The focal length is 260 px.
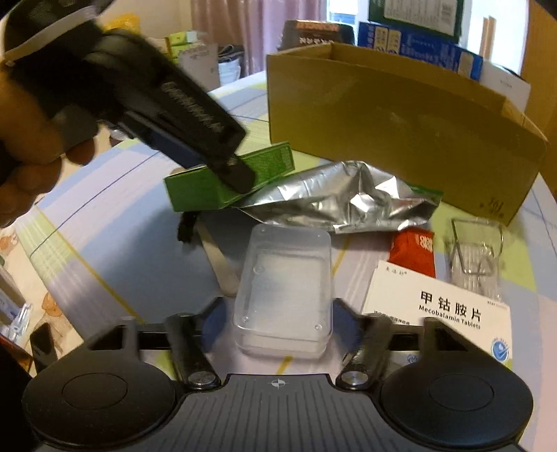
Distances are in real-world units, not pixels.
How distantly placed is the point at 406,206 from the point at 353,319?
133 millimetres

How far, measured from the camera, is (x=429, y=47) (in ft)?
1.152

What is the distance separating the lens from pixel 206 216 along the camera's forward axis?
23.5 centimetres

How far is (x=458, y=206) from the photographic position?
245 mm

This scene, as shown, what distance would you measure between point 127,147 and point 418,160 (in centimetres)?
41.7

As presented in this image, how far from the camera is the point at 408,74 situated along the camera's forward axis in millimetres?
328

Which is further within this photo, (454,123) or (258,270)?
(454,123)

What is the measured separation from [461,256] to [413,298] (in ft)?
0.263

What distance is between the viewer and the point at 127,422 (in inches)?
1.45

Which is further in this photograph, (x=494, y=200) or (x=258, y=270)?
(x=494, y=200)

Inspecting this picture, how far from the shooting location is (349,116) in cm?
25.3

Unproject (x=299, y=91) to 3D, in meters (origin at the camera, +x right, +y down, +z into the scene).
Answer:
(0.029, -0.169, 0.262)

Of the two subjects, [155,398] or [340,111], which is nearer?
[155,398]

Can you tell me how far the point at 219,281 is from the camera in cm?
18.6

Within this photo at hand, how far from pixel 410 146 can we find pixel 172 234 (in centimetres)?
25.5

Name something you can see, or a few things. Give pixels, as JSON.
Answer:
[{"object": "clear plastic case", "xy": [285, 292]}]

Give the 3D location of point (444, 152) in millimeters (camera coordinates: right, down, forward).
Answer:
(176, -91, 217)

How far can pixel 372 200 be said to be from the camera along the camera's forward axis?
20.3 centimetres
